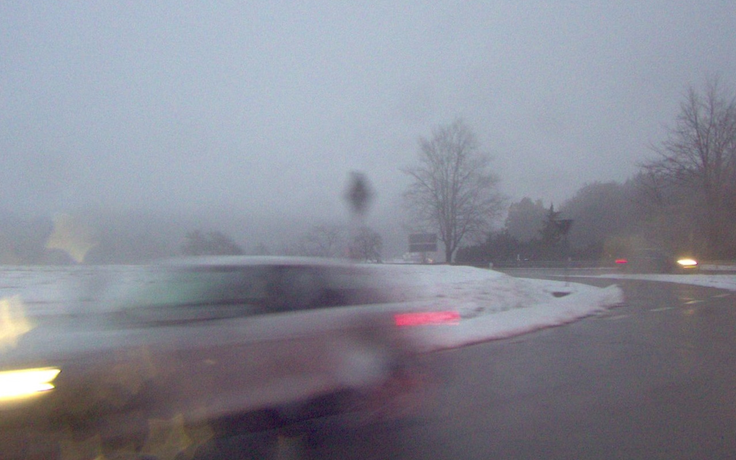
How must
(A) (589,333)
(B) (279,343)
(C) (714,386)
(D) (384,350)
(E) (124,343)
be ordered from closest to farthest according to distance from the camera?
(E) (124,343) → (B) (279,343) → (D) (384,350) → (C) (714,386) → (A) (589,333)

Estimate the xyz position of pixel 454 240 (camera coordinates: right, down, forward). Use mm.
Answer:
(9660, 1230, 64185)

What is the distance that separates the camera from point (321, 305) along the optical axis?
458 centimetres

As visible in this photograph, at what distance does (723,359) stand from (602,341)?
1.97 meters

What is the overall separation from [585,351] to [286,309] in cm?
643

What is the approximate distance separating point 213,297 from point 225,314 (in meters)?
0.22

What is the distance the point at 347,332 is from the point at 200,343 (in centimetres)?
126

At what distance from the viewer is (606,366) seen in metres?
7.64

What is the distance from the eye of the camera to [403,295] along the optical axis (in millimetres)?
5076

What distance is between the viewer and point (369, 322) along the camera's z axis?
4803 mm

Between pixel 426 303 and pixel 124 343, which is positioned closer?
pixel 124 343

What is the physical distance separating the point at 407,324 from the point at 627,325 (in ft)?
28.3

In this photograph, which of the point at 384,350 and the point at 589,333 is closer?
the point at 384,350

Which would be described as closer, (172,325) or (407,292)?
(172,325)

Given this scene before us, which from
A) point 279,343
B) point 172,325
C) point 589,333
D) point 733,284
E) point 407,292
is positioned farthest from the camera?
point 733,284

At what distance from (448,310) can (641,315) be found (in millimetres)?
9733

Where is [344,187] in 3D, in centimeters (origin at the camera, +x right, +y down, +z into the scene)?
(-38, -66, 927)

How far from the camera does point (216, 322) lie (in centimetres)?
401

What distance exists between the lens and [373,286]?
4934mm

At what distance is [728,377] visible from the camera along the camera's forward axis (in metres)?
6.99

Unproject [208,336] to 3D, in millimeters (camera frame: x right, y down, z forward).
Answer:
(-1111, 711, 3906)

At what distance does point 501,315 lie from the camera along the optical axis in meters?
12.8

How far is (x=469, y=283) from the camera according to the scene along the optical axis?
58.1ft
